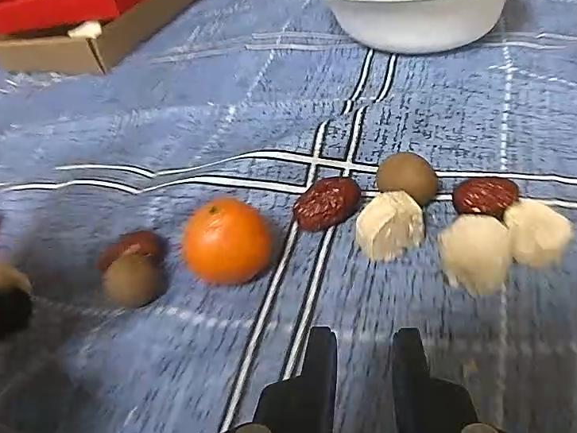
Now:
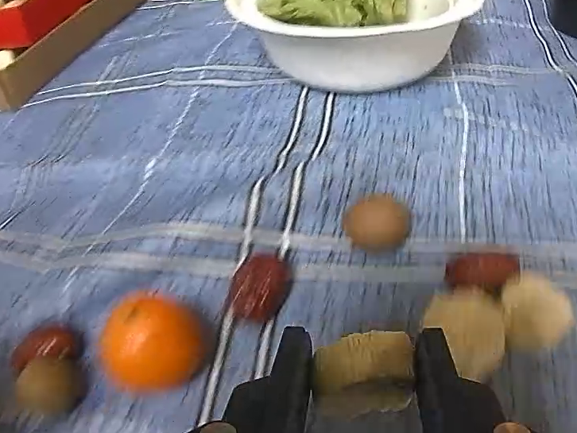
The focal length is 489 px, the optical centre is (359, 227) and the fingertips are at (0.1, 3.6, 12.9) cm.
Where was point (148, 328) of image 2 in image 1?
[224, 230]
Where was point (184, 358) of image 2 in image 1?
[254, 257]
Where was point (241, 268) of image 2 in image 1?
[307, 191]
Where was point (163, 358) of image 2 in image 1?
[235, 256]
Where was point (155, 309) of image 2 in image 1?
[232, 214]
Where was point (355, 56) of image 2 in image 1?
[413, 19]
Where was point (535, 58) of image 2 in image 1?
out of view
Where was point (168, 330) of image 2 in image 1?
[241, 233]
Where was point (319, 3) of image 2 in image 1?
out of view
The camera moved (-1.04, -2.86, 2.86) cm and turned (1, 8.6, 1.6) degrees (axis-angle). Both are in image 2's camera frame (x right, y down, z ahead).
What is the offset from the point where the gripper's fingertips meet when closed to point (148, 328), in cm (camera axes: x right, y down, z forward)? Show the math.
Match in image 1: (224, 230)
Lens distortion: too large to triangulate
Estimated depth ~ 13.9 cm
Right of the camera ~ -6.5 cm
Down from the camera ~ 3.1 cm
From the fingertips = (right, down, depth) - fingertips = (-6.5, 3.1, 13.9) - (0.1, 3.6, 12.9) = (-6.6, -0.5, 1.0) cm
Is that point where the fingertips would close? no
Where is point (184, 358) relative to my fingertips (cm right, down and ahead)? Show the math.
Match in image 1: (254, 257)
Lens distortion: too large to triangulate
Estimated depth ~ 14.4 cm
Right of the camera ~ -5.5 cm
Down from the camera ~ 4.1 cm
From the fingertips = (right, down, depth) - fingertips = (-5.5, 4.1, 14.4) - (0.1, 3.6, 12.9) = (-5.6, 0.5, 1.5) cm
Is that point where the fingertips would close? no
